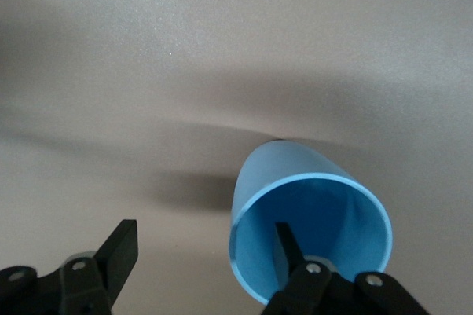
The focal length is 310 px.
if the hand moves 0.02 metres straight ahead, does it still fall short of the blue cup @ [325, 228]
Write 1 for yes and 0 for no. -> 1
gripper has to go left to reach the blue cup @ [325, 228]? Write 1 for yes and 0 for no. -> 0
